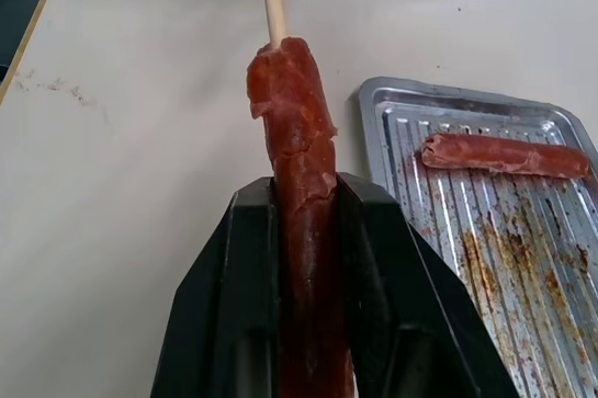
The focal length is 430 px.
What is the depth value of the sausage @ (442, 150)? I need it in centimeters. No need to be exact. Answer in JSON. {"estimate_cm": 22}
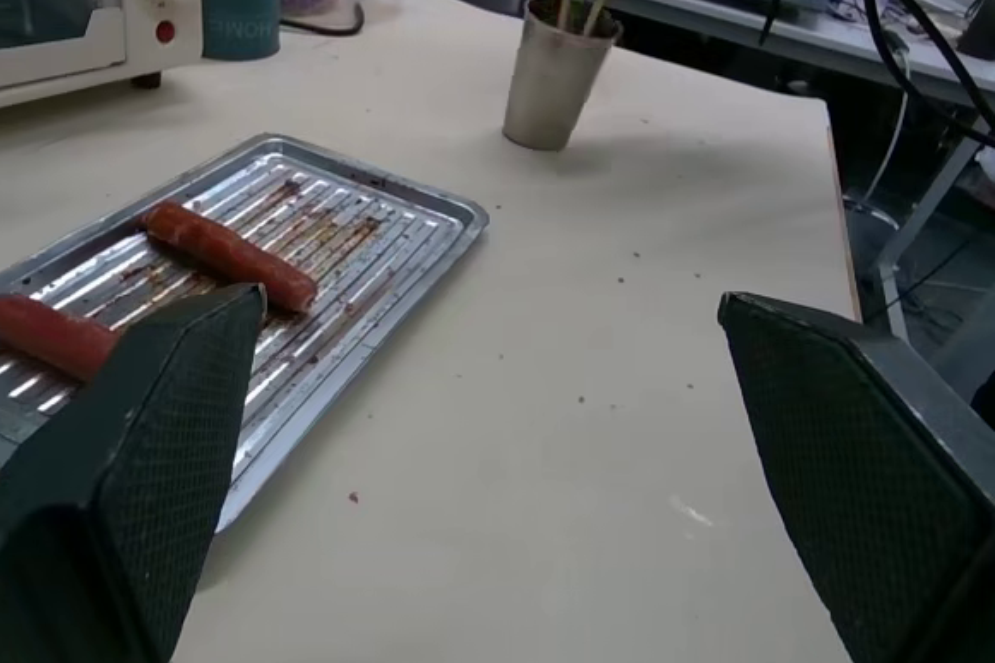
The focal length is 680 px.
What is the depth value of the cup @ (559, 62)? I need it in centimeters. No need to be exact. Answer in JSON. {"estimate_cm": 41}
